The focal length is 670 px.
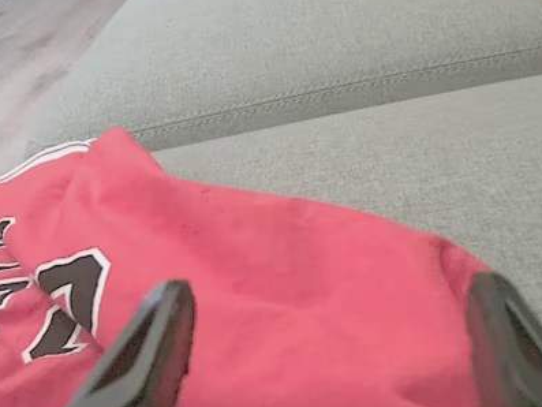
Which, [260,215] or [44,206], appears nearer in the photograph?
[260,215]

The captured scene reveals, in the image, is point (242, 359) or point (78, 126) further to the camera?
point (78, 126)

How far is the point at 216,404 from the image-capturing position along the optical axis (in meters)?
0.165

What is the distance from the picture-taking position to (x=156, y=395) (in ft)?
0.286

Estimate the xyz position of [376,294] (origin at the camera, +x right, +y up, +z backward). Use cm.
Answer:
(3.0, -2.6, -19.0)

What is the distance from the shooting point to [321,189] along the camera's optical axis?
29.9 cm

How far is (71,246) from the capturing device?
252mm

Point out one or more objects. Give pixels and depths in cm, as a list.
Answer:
- red cloth (265, 273): 21.0 cm

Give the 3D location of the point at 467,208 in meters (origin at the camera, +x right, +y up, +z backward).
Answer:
(0.077, -0.002, -0.259)

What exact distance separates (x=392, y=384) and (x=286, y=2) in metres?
0.573

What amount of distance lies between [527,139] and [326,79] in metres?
0.271

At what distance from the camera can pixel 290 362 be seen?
0.164 metres

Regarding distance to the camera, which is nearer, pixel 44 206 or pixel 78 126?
pixel 44 206

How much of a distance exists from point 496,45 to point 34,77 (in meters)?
1.814

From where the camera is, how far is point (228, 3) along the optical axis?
707 mm

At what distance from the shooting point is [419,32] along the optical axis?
1.841ft

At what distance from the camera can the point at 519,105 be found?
0.343m

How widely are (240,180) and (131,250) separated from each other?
4.00 inches
